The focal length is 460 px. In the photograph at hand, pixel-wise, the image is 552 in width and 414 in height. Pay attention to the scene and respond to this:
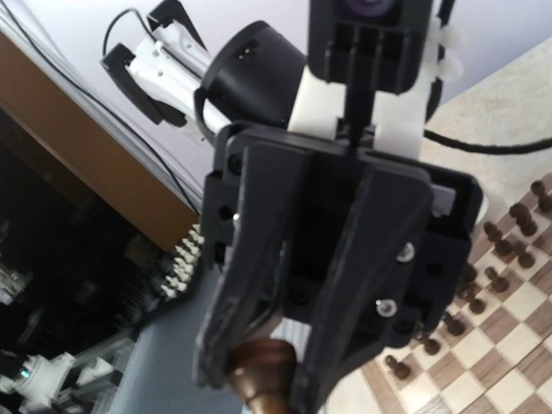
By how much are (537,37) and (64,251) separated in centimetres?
263.4

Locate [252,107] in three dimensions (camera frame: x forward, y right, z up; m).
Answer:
(0.231, -0.012, 0.051)

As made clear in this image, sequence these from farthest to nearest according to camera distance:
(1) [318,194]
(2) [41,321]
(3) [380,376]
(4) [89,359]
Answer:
(2) [41,321] → (4) [89,359] → (3) [380,376] → (1) [318,194]

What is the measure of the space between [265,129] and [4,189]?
2777mm

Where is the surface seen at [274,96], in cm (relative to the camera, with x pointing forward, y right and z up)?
(22.6, -0.1, 5.6)

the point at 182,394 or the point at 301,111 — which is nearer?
the point at 301,111

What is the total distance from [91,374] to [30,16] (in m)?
0.758

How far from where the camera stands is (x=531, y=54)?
65.3 centimetres

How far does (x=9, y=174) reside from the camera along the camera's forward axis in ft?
8.127

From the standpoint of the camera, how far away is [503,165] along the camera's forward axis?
538 mm

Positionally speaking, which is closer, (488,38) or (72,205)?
(488,38)

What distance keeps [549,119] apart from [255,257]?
565 mm

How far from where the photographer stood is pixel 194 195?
92.6 centimetres

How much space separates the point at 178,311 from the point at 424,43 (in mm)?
852

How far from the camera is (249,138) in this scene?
0.498ft

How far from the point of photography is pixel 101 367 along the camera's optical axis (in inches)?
36.69

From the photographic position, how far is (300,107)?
0.170 meters

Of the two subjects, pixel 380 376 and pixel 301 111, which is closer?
pixel 301 111

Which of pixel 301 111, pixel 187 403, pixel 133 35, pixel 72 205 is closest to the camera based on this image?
pixel 301 111

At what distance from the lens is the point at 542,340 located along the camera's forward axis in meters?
0.327

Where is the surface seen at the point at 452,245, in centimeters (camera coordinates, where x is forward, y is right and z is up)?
(15.4, 6.2, -1.4)

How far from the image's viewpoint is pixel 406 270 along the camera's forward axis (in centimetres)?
15.1
